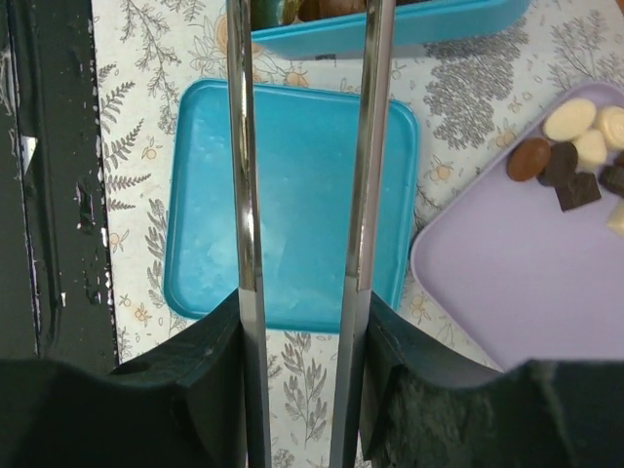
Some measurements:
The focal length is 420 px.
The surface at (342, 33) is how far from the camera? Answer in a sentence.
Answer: The distance between the lens and the surface at (342, 33) is 10.8 in.
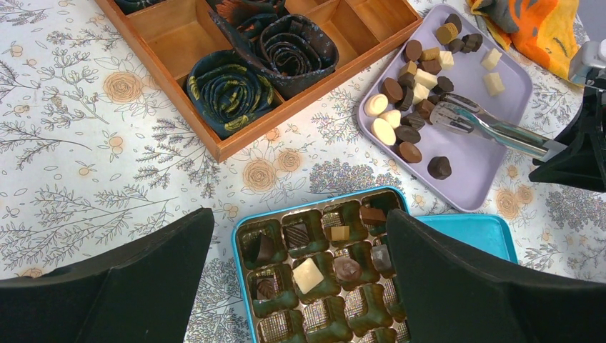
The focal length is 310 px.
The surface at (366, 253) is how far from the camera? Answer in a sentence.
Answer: The distance between the lens and the surface at (366, 253) is 12.9 in.
